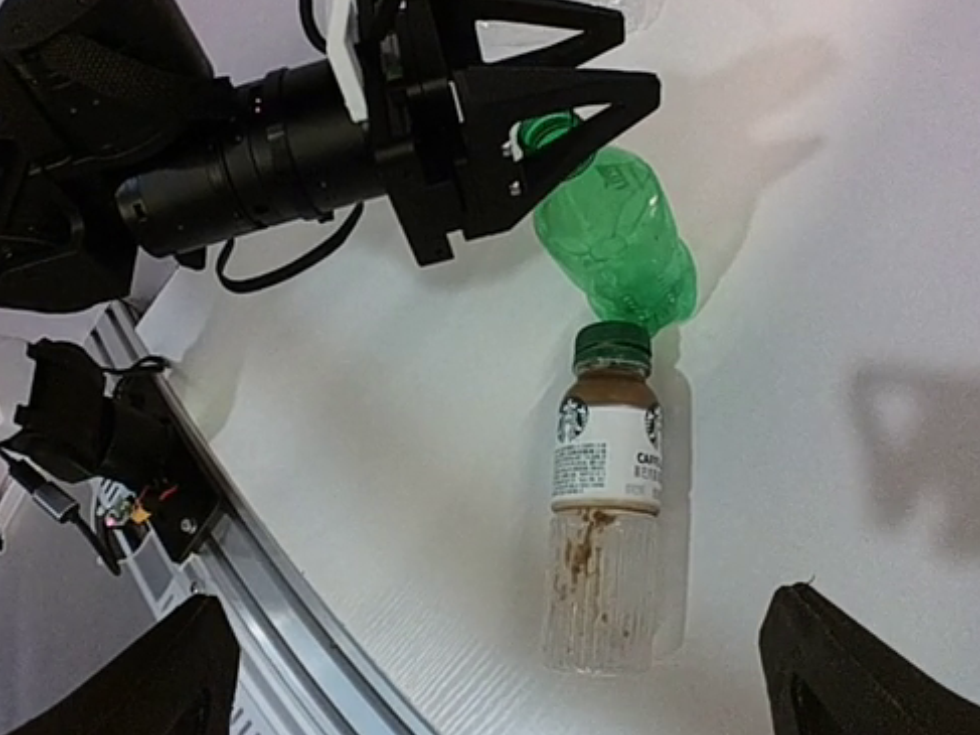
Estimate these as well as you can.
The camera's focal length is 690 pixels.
Question: What's the sideways direction that gets the gripper in line with the green bottle at 604,222?
Answer: Right

Question: Which object has the smaller distance to the gripper's fingertips, the labelled bottle at 604,494 or the small green cap at 604,339?
Answer: The labelled bottle

Question: In this photo, would you say the green bottle at 604,222 is down or up from the labelled bottle at 604,494?
Answer: Up

